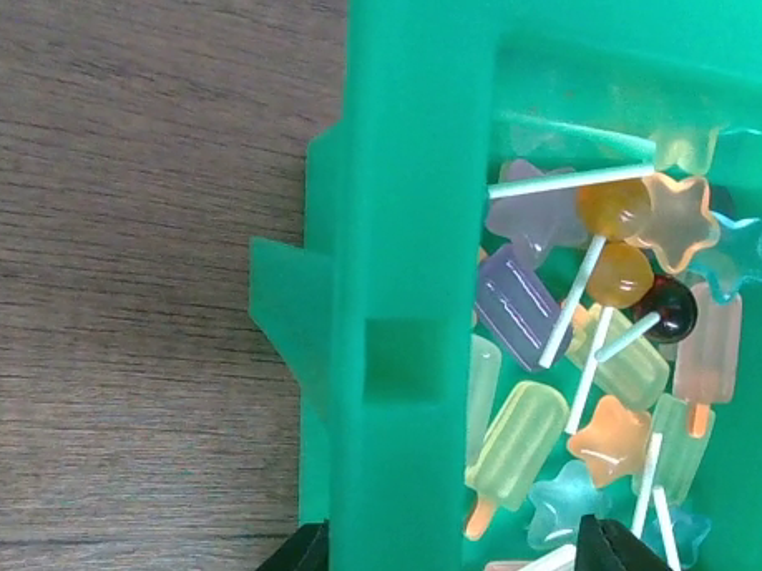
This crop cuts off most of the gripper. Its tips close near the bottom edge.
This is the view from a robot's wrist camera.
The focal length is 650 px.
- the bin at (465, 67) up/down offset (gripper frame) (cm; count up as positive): 6.8
